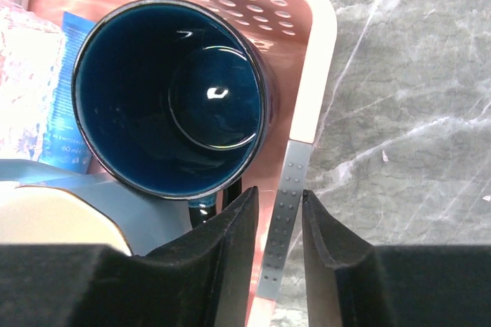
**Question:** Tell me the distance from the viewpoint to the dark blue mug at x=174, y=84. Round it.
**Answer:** 0.20 m

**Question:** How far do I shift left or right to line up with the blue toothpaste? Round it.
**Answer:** Left by 0.15 m

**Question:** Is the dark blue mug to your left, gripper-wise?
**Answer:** Yes

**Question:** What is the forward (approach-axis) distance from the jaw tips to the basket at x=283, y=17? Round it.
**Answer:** 0.07 m

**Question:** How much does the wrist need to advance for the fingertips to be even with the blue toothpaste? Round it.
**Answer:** 0.05 m

